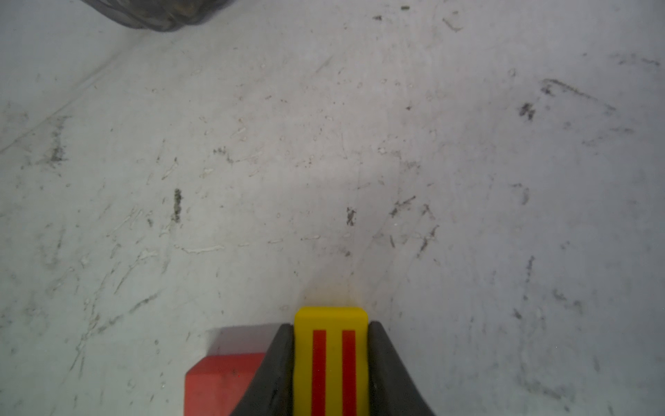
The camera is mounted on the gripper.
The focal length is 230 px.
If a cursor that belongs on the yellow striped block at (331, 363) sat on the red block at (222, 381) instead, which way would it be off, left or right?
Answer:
left
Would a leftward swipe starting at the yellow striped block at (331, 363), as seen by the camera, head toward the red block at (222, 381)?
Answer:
yes
